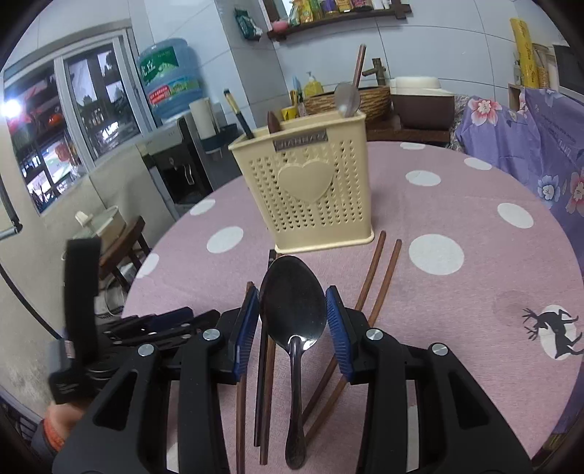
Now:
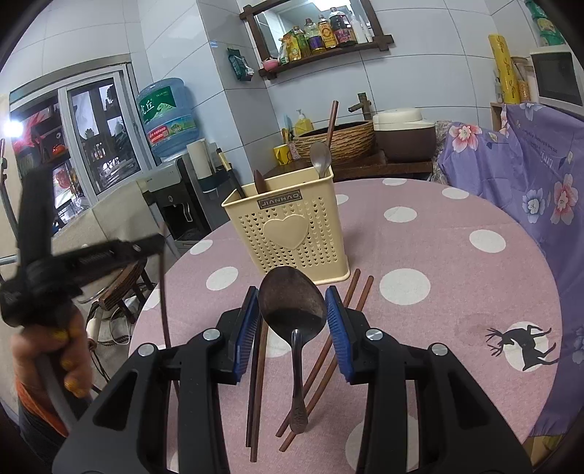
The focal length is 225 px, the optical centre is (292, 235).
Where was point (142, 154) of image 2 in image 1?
[142, 117]
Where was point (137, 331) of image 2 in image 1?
[129, 302]
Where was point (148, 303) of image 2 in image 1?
[142, 270]
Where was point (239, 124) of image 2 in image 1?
[245, 83]
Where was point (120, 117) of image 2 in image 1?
[120, 82]
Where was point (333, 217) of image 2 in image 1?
[362, 165]
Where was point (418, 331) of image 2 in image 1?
[455, 306]
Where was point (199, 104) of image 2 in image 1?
[203, 64]
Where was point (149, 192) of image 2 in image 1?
[149, 155]
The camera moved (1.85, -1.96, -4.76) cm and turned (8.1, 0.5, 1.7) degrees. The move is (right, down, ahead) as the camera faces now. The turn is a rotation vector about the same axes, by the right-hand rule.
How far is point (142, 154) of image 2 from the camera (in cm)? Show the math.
In image 1: (142, 117)
Lens distortion: too large to triangulate
Depth ≈ 98.3 cm
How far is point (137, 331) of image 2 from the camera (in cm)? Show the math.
In image 1: (129, 302)
Lens distortion: too large to triangulate
Depth ≈ 32.6 cm
